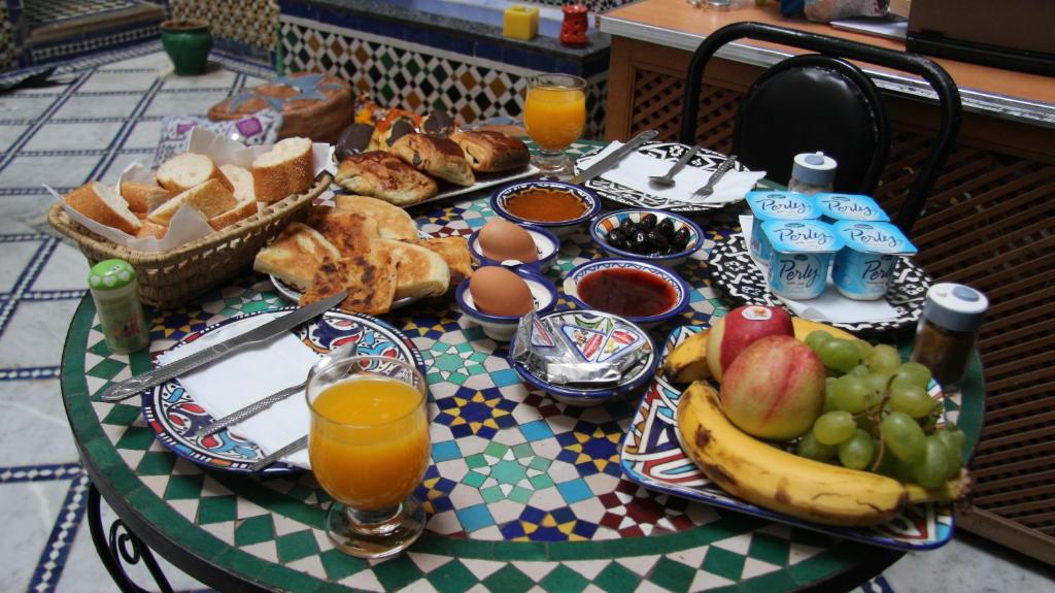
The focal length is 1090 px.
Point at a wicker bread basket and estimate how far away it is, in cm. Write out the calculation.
Pixel: (193, 256)
Edges: (90, 264), (328, 186)
Apparent span = √((328 - 90)² + (264 - 186)²) = 250 px
Real span ≈ 21.3 cm
Distance = focal length × real span / apparent span = 1090 × 21.3 / 250 = 92.9 cm
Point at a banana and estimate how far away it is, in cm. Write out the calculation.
Pixel: (781, 469)
Edges: (677, 423), (890, 518)
Apparent span = √((890 - 677)² + (518 - 423)²) = 233 px
Real span ≈ 14.9 cm
Distance = focal length × real span / apparent span = 1090 × 14.9 / 233 = 69.7 cm
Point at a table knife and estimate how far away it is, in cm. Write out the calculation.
Pixel: (219, 350)
Edges: (101, 398), (346, 294)
Apparent span = √((346 - 101)² + (398 - 294)²) = 266 px
Real span ≈ 20.3 cm
Distance = focal length × real span / apparent span = 1090 × 20.3 / 266 = 83.2 cm
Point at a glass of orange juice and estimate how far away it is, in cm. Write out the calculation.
Pixel: (368, 451)
Edges: (362, 356), (377, 556)
Apparent span = √((377 - 362)² + (556 - 356)²) = 201 px
Real span ≈ 12.8 cm
Distance = focal length × real span / apparent span = 1090 × 12.8 / 201 = 69.4 cm
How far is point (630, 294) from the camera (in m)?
0.940
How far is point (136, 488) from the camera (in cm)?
73.5
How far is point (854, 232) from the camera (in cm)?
91.8
